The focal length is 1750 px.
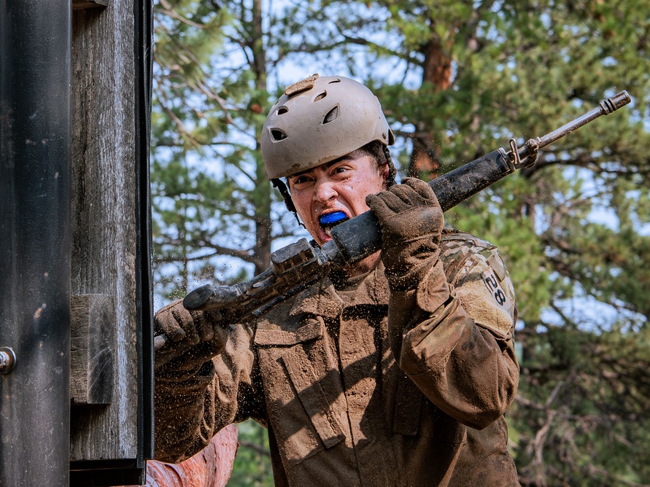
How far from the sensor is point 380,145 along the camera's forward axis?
28.1 ft

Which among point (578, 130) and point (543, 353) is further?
point (543, 353)

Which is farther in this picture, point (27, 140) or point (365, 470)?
point (365, 470)

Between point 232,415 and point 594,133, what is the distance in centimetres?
1887

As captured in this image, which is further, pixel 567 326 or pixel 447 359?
pixel 567 326

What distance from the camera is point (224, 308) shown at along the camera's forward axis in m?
6.48

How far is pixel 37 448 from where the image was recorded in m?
3.89

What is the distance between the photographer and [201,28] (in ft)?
67.9

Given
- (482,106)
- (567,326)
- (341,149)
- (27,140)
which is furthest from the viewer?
(567,326)

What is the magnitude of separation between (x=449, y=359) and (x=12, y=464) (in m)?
2.68

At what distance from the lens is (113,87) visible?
4.78 m

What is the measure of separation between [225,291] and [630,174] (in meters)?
22.8

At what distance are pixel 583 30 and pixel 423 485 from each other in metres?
21.9

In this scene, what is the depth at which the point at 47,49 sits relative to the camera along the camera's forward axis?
4117mm

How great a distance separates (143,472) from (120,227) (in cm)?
66

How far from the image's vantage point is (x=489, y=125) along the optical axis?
2320 cm

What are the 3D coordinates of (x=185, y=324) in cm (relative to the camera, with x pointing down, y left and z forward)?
(30, 52, 651)

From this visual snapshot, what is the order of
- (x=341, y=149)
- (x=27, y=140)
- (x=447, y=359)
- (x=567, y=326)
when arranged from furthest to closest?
(x=567, y=326) → (x=341, y=149) → (x=447, y=359) → (x=27, y=140)

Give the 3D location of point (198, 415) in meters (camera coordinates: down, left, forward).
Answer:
(0.74, 0.54, 7.51)

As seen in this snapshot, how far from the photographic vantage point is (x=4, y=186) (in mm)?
3968

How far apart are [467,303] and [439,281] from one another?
1.74 ft

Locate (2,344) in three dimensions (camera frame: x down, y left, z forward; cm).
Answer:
(22, 71, 387)

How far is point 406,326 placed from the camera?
248 inches
